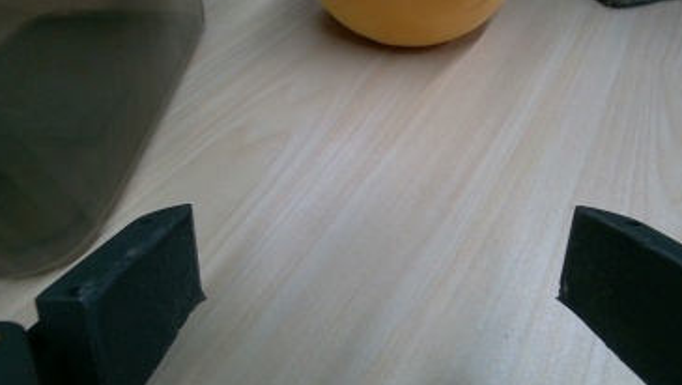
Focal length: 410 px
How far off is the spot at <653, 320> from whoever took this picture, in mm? 64mm.
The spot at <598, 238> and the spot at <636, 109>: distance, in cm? 17.9cm.
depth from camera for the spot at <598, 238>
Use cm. 7.3cm.
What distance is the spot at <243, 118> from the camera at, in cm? 20.9cm.
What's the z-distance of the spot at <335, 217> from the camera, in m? 0.171m.
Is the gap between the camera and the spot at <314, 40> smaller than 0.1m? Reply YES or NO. NO.
